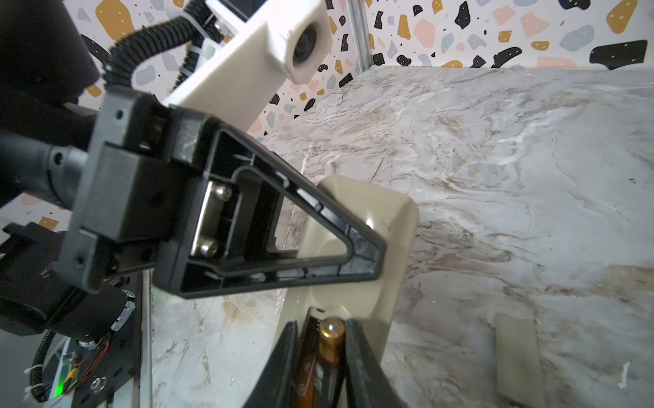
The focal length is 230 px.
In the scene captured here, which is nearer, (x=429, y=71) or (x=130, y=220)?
(x=130, y=220)

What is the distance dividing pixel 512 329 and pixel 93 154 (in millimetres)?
262

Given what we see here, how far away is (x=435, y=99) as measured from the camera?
0.443 m

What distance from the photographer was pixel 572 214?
21.9 centimetres

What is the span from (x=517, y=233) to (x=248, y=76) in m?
0.267

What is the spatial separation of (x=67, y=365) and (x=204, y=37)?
0.430 meters

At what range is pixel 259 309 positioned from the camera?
0.860 ft

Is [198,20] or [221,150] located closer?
[221,150]

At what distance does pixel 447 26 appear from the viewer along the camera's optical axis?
1.679 feet

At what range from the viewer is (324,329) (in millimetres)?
86

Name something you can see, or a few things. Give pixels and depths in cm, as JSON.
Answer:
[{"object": "small flat cover plate", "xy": [516, 353], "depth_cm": 16.3}, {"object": "remote control", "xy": [389, 211], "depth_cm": 9.7}, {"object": "battery", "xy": [330, 336], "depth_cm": 8.3}, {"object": "marble table", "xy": [530, 159], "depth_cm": 27.8}]

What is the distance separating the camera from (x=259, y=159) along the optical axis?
0.301 ft

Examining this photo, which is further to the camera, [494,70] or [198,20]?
[494,70]

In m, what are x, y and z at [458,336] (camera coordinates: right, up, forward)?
(0.110, -0.102, 0.184)

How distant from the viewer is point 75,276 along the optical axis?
0.073 meters

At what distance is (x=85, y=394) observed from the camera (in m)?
0.251

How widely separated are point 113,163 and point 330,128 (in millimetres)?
464

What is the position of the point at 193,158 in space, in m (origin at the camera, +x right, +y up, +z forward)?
(-0.046, 0.014, 0.083)
